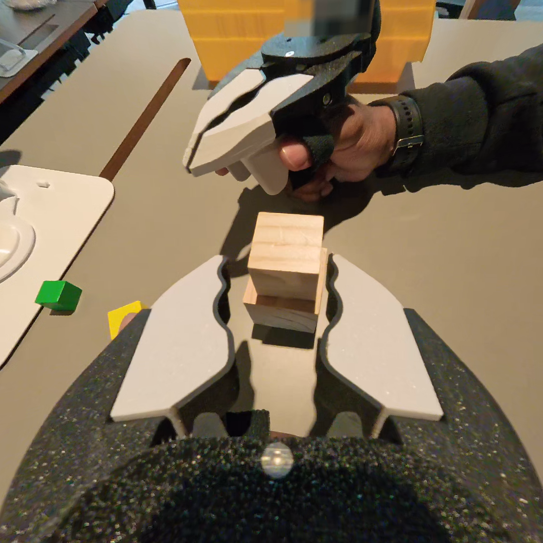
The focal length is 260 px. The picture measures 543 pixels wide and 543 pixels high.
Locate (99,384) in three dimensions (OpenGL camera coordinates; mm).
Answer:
(-44, -29, -68)

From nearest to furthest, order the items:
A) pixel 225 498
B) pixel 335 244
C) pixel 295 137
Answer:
pixel 225 498 < pixel 295 137 < pixel 335 244

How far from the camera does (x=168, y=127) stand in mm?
349

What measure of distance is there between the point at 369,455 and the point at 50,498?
59mm

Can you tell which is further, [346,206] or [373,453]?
[346,206]

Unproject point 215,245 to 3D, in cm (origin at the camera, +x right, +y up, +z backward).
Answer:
(-5.4, 2.5, -25.8)

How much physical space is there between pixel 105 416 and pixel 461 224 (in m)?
0.298

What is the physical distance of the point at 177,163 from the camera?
1.039 feet

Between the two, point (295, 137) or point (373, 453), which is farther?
point (295, 137)

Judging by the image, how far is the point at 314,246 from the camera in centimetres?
14.3

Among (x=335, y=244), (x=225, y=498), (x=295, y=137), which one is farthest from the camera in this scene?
(x=335, y=244)

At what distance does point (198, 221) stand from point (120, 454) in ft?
0.793

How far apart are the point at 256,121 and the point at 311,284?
97 mm

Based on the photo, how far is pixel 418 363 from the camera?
7.2 centimetres

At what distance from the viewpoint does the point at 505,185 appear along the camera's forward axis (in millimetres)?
264

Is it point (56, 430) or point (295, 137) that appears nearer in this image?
point (56, 430)

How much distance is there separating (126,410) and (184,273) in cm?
19.3

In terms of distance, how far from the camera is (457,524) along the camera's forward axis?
40mm

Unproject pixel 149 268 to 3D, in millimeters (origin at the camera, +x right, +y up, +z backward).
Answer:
(-114, 3, -252)

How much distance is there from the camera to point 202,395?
0.065 meters

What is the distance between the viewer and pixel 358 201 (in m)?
0.270

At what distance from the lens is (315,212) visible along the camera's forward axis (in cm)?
26.8

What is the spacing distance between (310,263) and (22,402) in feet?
0.800
